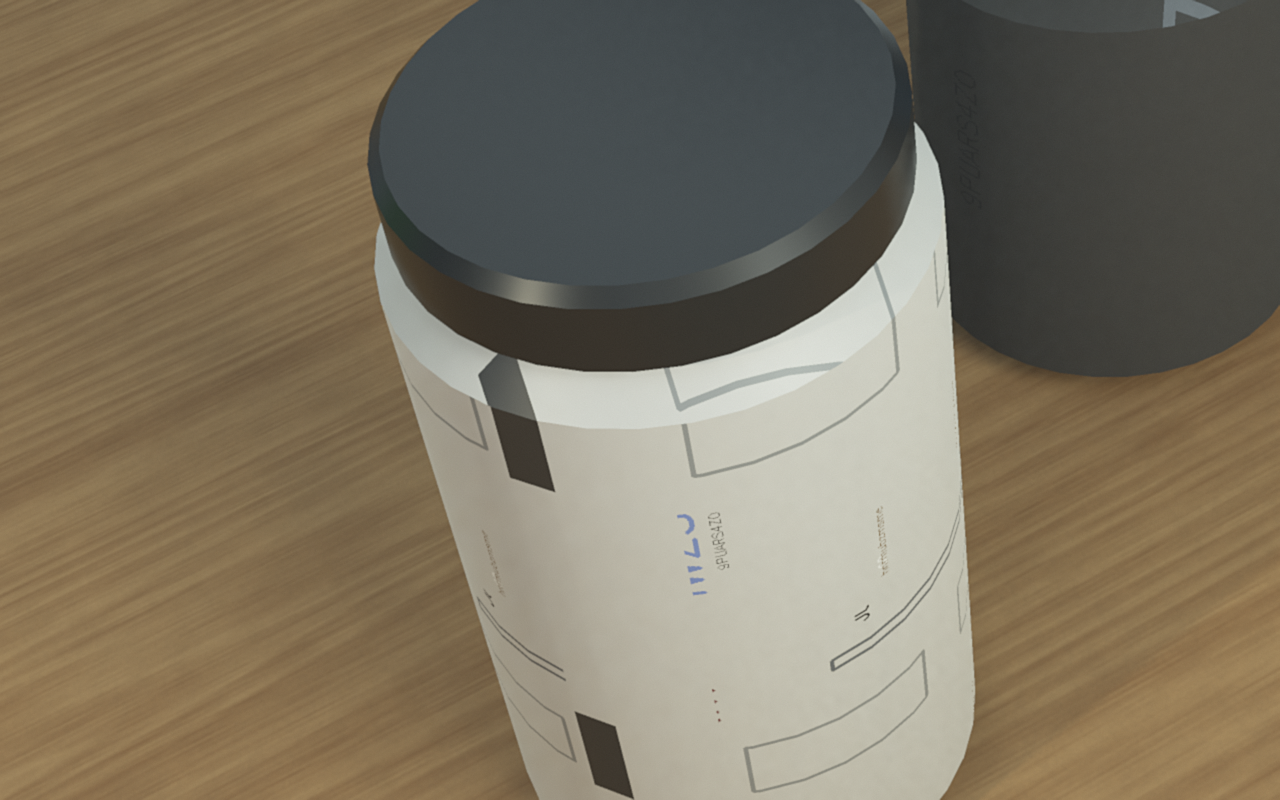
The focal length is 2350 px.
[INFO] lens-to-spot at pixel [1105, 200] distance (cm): 40
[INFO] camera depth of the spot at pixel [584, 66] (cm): 31
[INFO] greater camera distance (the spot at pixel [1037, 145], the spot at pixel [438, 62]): spot at pixel [1037, 145]
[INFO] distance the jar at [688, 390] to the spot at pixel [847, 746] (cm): 8
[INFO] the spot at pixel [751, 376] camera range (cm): 29
